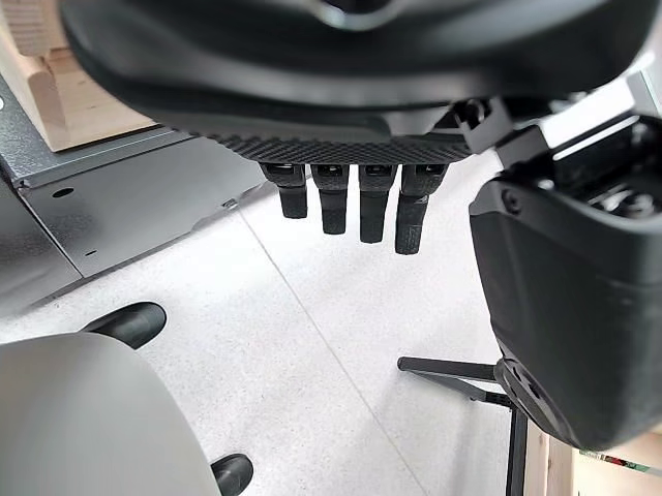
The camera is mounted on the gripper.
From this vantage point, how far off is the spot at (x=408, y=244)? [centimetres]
17.6 cm.
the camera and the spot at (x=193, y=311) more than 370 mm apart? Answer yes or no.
Yes.
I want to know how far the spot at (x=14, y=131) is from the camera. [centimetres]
15.0 cm.
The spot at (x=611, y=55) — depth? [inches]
1.9 in.
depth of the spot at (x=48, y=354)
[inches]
7.1 in.
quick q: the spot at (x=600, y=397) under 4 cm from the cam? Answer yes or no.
No.
